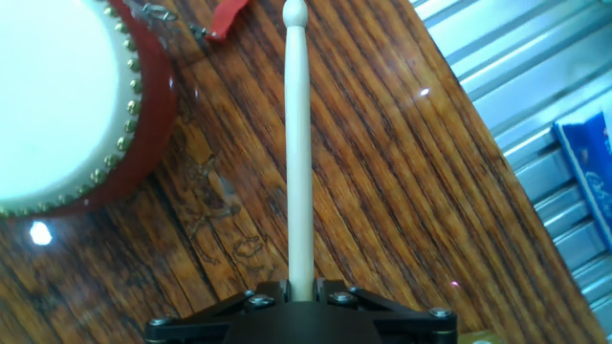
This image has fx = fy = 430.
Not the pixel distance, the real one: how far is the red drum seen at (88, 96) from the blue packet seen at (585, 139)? 39.9 cm
